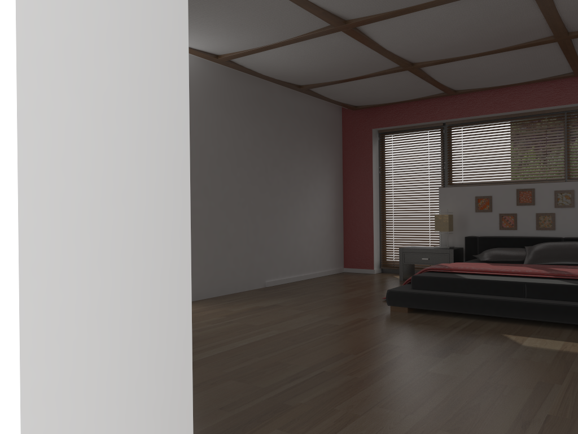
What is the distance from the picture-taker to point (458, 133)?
6.72m

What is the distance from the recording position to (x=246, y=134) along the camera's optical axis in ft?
18.9

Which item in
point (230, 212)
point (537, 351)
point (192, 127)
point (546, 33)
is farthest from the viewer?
point (230, 212)

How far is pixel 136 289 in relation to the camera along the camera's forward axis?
20.9 inches

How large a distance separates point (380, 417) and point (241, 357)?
1125 millimetres

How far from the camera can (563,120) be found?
599 cm

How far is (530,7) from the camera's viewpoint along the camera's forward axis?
12.1ft

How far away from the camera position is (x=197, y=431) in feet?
6.43

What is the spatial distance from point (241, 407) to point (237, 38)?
305cm

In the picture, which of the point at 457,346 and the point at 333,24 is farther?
the point at 333,24

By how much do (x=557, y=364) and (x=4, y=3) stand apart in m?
3.08

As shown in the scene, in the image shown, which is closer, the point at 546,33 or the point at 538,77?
the point at 546,33

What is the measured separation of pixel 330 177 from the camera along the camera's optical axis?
726 cm

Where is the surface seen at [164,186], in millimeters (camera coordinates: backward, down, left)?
(-562, -35, 140)

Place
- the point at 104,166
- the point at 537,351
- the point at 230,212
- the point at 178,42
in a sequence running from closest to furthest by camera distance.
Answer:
1. the point at 104,166
2. the point at 178,42
3. the point at 537,351
4. the point at 230,212

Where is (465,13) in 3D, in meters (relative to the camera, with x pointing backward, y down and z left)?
(-3.76, -1.53, -1.33)

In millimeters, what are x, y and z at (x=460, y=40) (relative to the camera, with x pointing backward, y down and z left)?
(-4265, -1498, -1460)

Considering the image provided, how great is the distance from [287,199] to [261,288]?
1.21 meters

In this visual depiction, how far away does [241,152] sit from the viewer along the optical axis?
567cm

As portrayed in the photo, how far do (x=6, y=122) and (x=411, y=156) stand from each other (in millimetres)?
6995

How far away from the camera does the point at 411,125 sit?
6.99 metres

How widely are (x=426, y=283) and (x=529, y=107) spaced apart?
3.08 metres

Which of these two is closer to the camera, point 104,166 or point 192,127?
point 104,166
